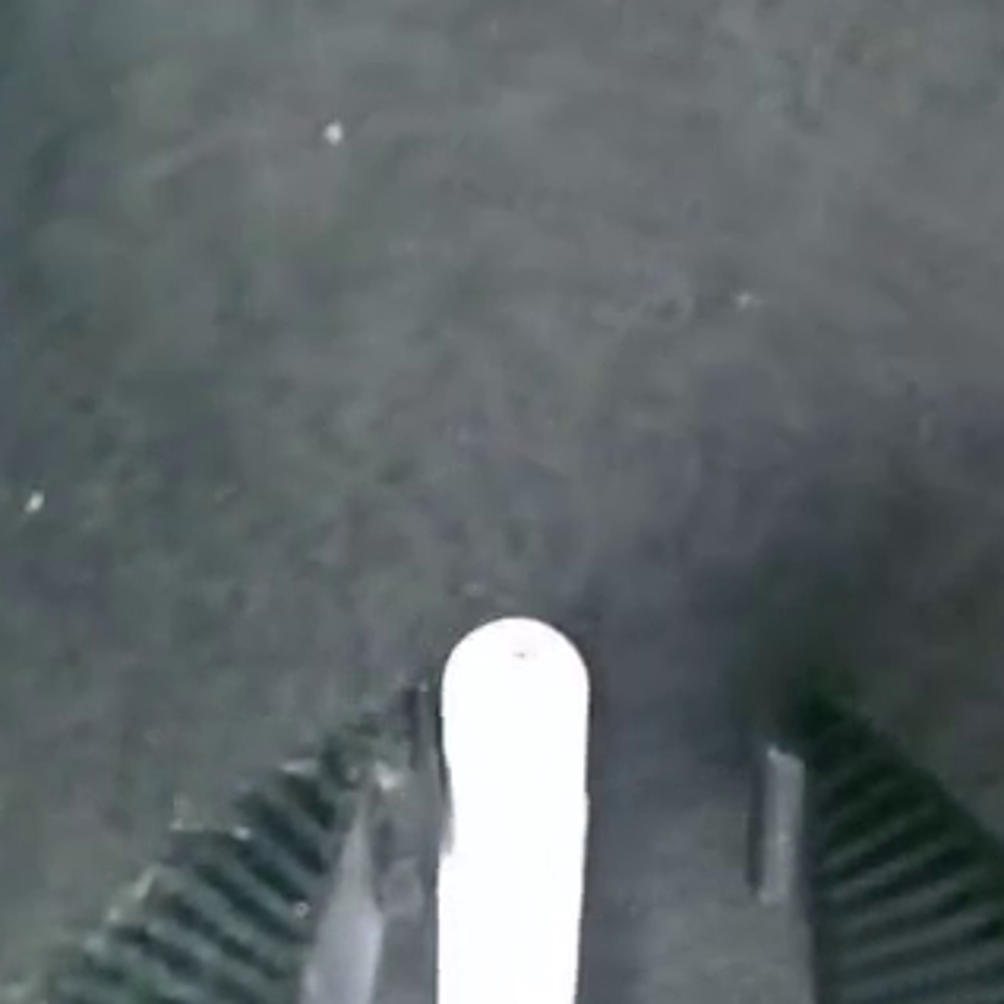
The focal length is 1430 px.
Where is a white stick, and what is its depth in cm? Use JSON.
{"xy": [506, 866], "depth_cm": 13.8}
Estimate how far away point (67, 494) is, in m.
0.124
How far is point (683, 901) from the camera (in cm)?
14.1
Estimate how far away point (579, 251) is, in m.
0.109
